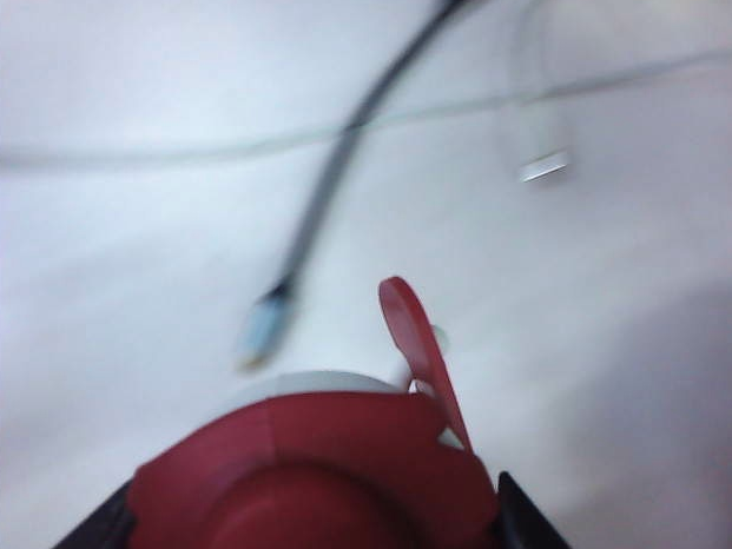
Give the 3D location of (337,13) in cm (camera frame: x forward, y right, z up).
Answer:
(24.4, -1.3, 11.8)

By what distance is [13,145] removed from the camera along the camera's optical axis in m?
0.220

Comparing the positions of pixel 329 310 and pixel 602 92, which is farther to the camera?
pixel 602 92

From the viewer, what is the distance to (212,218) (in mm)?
221

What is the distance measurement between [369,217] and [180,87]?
97 mm

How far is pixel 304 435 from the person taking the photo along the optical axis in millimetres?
80

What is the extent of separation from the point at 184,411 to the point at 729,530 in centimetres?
22.6

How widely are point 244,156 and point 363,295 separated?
7.7cm

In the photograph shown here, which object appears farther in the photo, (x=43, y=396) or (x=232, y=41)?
(x=232, y=41)

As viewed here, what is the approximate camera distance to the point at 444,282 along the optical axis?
22.5 centimetres

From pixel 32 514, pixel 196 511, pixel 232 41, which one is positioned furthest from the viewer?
pixel 232 41

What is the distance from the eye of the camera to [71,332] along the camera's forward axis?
0.208 meters

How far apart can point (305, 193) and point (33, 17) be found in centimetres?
13.9

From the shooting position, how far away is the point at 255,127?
23.0 centimetres

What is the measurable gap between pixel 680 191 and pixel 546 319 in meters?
0.090

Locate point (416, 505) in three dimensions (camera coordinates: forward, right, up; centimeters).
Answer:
(8.0, 0.8, -3.4)

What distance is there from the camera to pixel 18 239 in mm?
213

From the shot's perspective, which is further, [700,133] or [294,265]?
[700,133]

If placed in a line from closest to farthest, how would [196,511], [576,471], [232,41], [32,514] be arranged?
[196,511] → [32,514] → [576,471] → [232,41]

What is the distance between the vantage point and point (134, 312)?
0.693 ft

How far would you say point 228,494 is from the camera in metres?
0.077

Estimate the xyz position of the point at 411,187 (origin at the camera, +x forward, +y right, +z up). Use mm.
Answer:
(232, 20, 38)

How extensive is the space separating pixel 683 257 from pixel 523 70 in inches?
4.36
